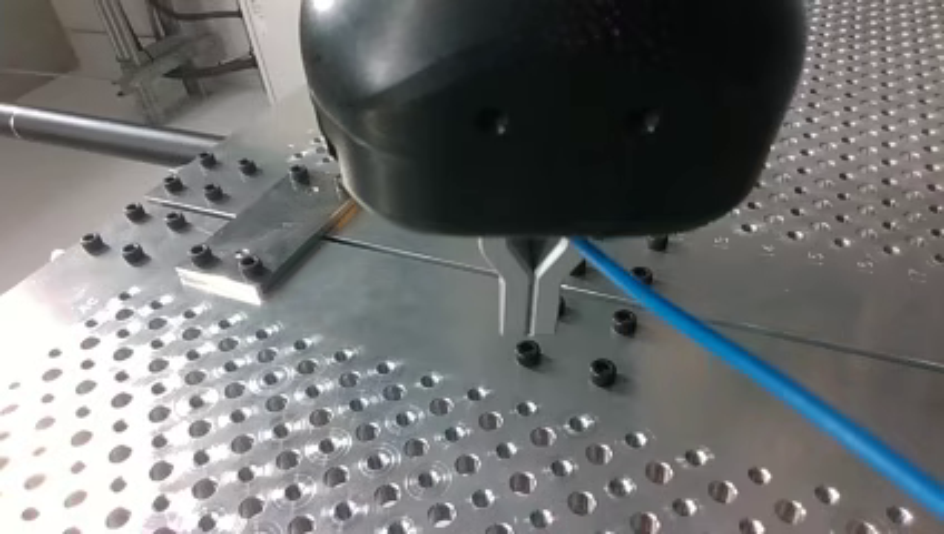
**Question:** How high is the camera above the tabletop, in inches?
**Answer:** 7.6 inches

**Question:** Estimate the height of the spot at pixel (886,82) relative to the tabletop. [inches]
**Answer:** 0.0 inches

